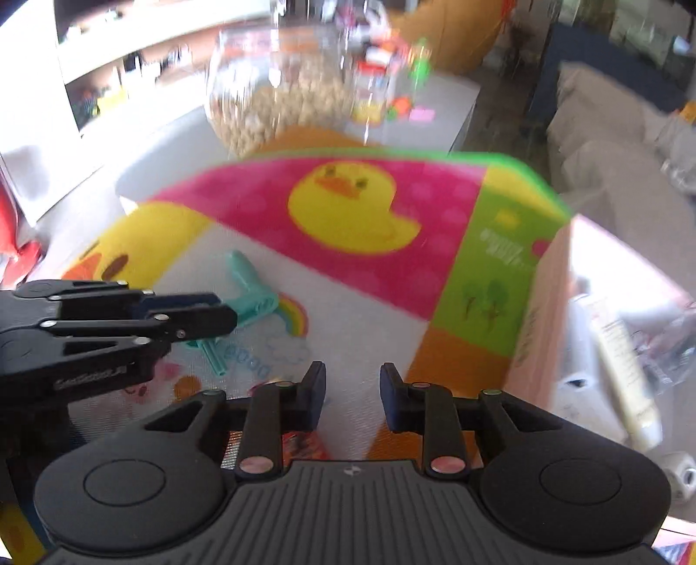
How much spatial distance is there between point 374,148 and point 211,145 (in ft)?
1.41

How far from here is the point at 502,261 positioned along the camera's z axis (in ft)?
0.87

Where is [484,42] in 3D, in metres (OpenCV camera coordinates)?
(0.783, -1.489, 1.372)

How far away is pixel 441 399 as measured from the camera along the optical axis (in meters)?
0.09

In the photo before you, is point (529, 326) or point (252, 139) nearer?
point (529, 326)

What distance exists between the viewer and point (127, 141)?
1.40 m

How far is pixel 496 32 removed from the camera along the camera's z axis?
1286 mm

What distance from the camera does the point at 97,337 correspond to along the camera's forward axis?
11.6cm

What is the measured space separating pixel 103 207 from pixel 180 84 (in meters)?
1.00

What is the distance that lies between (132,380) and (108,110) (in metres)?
2.03

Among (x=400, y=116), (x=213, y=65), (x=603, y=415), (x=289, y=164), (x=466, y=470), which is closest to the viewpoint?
(x=466, y=470)

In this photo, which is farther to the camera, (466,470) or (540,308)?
(540,308)

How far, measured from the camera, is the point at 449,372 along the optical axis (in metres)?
0.20

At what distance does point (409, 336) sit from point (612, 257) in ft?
0.59

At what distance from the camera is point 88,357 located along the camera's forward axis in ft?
0.31

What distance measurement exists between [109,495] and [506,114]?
191.8 cm

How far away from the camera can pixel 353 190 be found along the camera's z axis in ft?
0.99

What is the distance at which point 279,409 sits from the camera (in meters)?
0.08

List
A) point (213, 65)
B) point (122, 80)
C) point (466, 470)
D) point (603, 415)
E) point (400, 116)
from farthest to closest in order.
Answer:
point (122, 80), point (400, 116), point (213, 65), point (603, 415), point (466, 470)

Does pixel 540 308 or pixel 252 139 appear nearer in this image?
pixel 540 308

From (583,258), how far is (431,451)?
23.7cm

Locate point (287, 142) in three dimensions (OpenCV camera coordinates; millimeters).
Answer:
(-83, -191, 374)

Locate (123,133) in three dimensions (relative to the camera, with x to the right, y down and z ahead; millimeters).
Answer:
(-1316, -921, 1349)
